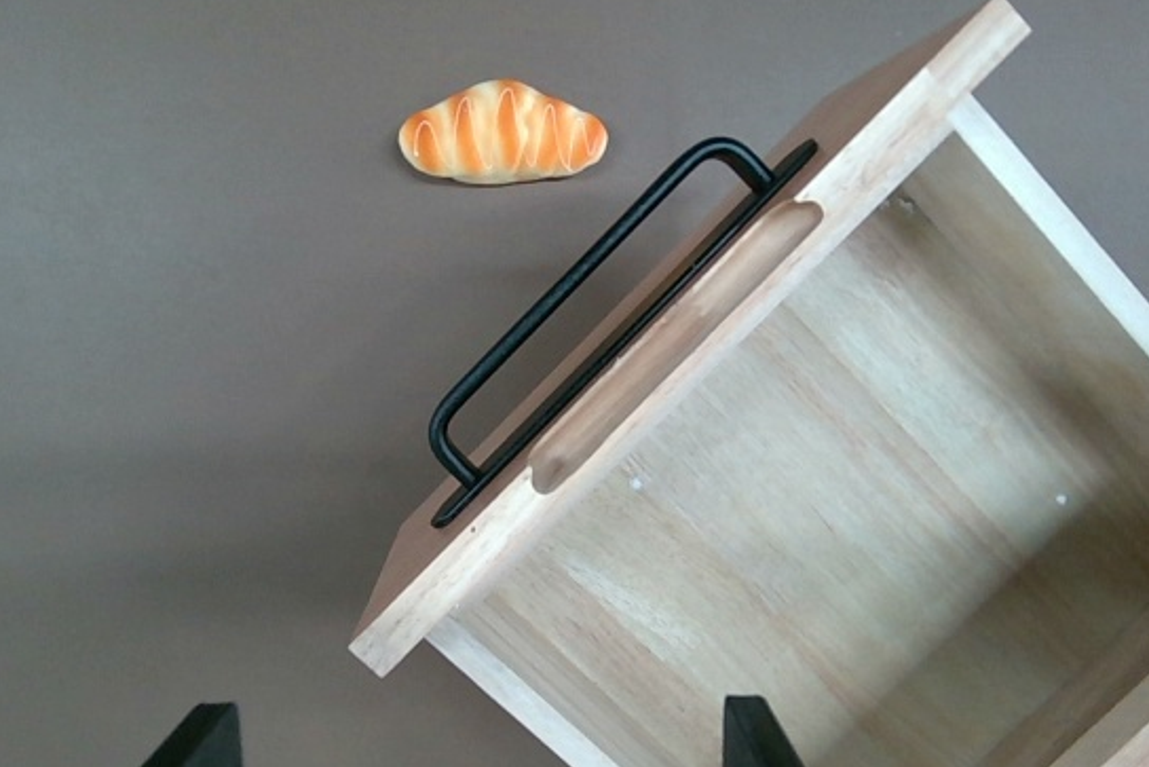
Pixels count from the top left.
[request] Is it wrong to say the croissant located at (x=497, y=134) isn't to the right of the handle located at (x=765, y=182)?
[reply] no
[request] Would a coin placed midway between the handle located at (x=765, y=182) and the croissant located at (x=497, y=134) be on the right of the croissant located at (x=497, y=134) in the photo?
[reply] yes
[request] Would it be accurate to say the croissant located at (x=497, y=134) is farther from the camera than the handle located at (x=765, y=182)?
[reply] yes
